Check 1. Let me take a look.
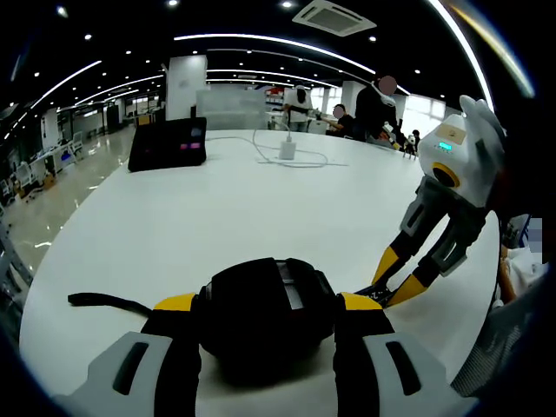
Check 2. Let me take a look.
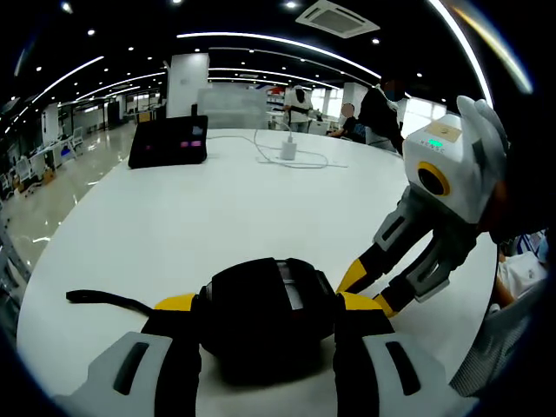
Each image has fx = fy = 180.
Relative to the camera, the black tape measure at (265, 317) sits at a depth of 8.3 cm.
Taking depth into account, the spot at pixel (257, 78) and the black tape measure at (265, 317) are 670.4 cm apart.
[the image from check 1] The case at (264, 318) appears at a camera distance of 7.7 cm.
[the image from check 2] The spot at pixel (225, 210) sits 28.1 cm from the camera.
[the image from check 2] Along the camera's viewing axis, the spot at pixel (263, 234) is 24.5 cm out.
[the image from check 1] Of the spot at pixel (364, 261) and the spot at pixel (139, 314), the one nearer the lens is the spot at pixel (139, 314).
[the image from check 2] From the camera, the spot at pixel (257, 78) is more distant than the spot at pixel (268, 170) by 456.2 cm.
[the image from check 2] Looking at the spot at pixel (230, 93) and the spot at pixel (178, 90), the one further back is the spot at pixel (178, 90).
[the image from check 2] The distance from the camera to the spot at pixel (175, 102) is 333.6 cm.
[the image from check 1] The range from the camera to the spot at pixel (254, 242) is 22.9 cm.
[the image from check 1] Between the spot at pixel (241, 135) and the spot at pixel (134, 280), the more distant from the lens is the spot at pixel (241, 135).
